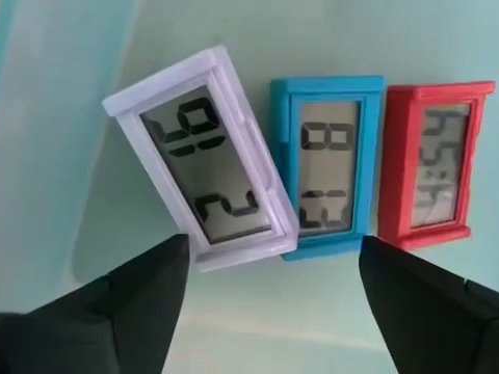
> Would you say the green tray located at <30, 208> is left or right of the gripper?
left
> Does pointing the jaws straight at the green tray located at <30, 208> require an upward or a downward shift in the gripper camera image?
up
